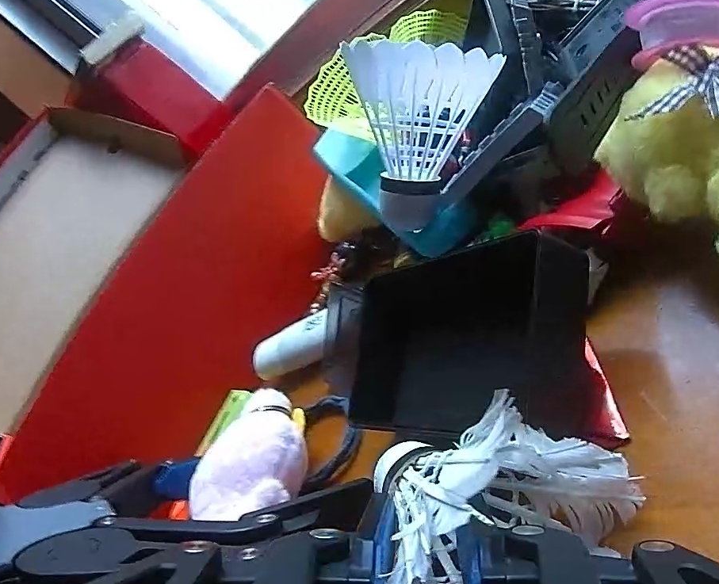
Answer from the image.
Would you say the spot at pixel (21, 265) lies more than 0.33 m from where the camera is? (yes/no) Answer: yes
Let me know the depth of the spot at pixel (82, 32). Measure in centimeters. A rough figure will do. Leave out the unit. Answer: 71
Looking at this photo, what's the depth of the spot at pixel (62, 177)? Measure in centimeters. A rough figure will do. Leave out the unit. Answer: 63
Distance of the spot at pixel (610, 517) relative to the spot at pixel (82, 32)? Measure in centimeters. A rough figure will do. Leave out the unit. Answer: 85
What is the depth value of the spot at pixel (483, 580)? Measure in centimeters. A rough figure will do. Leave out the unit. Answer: 8
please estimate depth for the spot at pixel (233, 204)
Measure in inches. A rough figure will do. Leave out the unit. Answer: 15
